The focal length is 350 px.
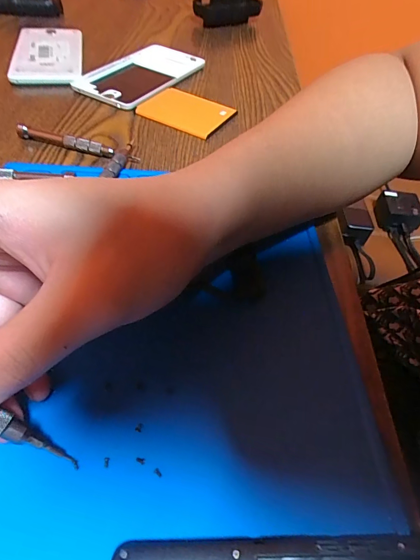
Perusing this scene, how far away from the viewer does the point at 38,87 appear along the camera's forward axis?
0.356 metres

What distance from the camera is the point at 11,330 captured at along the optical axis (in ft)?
0.380

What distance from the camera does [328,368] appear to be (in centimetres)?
18.5

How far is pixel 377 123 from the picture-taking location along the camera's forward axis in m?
0.228

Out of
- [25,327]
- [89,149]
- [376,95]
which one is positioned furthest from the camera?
[89,149]

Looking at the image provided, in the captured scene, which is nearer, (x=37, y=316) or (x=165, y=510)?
(x=37, y=316)

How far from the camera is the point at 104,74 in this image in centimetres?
38.4

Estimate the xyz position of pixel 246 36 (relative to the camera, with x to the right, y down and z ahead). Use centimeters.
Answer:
(5.3, -36.1, 51.9)

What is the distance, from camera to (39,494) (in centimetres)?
13.9

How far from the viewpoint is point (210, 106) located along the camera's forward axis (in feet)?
1.182

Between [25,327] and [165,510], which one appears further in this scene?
[165,510]

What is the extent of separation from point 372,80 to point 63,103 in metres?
0.274

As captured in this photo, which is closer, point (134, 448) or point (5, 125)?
point (134, 448)

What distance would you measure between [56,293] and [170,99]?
30.7 cm

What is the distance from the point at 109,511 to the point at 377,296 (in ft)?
1.526

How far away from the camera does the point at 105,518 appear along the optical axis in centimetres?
13.6

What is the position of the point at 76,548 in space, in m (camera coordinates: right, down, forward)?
(-0.050, 0.101, 0.132)

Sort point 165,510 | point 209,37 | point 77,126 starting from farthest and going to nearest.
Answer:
point 209,37 > point 77,126 > point 165,510

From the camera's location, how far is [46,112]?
328 millimetres

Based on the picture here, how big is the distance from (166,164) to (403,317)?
1.150 ft

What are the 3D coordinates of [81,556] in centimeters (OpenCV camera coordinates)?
(-4.8, 10.3, 13.1)

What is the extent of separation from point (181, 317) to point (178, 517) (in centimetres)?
9.3

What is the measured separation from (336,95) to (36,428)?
0.849 feet
